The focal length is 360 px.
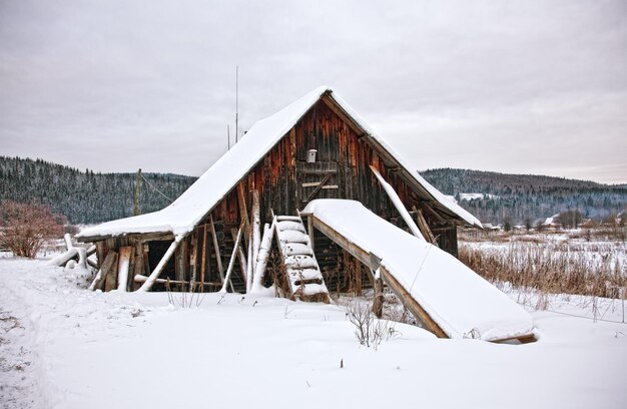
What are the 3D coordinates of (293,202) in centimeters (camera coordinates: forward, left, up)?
(998, 54, 4)

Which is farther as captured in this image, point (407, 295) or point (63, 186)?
point (63, 186)

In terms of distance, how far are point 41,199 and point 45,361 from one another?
255 feet

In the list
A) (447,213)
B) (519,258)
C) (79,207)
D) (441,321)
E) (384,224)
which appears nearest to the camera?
(441,321)

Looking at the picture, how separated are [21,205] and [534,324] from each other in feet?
76.2

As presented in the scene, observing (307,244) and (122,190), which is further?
(122,190)

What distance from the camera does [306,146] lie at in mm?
10234

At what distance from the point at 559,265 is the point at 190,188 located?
12.5 metres

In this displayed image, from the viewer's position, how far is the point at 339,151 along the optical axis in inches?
415

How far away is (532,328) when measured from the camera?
174 inches

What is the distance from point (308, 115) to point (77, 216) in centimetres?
7209

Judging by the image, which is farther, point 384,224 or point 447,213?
point 447,213

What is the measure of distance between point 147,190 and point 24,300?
7575cm

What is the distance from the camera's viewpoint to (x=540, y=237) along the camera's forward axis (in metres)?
40.8

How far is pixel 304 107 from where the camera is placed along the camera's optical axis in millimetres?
9422

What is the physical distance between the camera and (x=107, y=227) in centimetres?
912

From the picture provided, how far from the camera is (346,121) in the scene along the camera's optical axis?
1050 centimetres

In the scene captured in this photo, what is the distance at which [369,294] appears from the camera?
1014cm

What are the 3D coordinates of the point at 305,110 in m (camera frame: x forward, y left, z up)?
(9.45, 0.20, 2.44)

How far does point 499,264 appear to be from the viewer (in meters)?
12.7

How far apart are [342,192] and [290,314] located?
5529 millimetres

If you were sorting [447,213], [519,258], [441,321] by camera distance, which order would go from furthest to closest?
[519,258], [447,213], [441,321]

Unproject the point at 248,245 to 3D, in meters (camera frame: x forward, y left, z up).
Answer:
(9.12, 1.63, -1.02)
